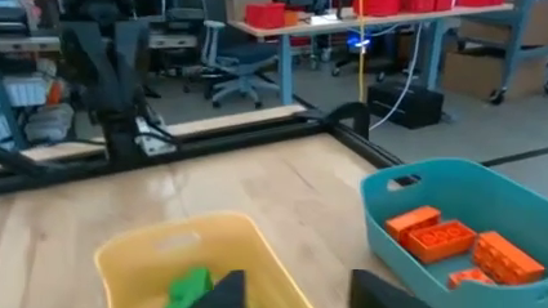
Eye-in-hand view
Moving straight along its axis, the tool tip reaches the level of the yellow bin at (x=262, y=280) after twenty-four centimetres.
